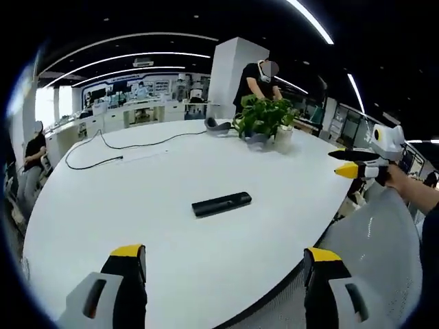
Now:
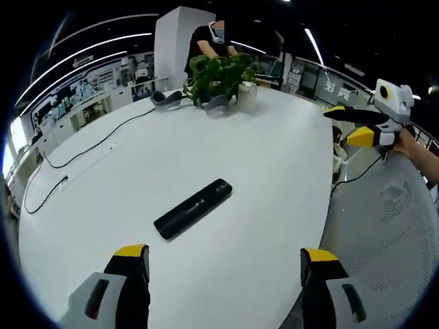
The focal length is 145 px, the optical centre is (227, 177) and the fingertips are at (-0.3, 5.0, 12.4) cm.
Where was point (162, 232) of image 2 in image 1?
[195, 211]
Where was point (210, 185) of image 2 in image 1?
[236, 194]
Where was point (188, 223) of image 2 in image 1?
[216, 210]
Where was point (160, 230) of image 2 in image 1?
[194, 210]
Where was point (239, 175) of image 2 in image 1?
[260, 193]
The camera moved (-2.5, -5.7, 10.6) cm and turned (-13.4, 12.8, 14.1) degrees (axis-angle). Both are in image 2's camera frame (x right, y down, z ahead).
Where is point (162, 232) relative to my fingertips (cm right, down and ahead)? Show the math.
Match in image 1: (195, 211)
Lens distortion: too large to triangulate
Depth by eye ~ 19.2 cm
Right of the camera ~ -9.8 cm
Down from the camera ~ 8.3 cm
From the fingertips = (right, down, depth) - fingertips = (-9.8, 8.3, 19.2) - (-0.3, 5.0, 12.4) = (-9.5, 3.3, 6.8) cm
If I closed now, would that point be between the fingertips? no
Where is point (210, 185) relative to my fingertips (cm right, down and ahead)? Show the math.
Match in image 1: (236, 194)
Lens distortion: small
With the camera's turn undone = (236, 194) rotated by (13.4, -12.8, -14.1) degrees = (203, 161)
Disparity in y = 161 - 185 = -24 px
Pixels from centre = 161 - 177 = -16 px
Depth = (focal length * move down - pixels from centre * move ahead) / disparity = (145 * (-5.7) - (-16) * 10.6) / (-24) = (-826.5 - (-169.6)) / (-24) = -656.9 / (-24) = 27.4 cm
Right of the camera = (x - centre x) * depth / focal length = (210 - 227) * 27.4 / 145 = -3.2 cm
Down from the camera = (y - centre y) * depth / focal length = (185 - 177) * 27.4 / 145 = 1.5 cm
From the fingertips = (right, down, depth) - fingertips = (-3.2, 1.5, 27.4) - (-0.3, 5.0, 12.4) = (-2.9, -3.5, 15.0) cm
If I closed now, would that point be between the fingertips? no
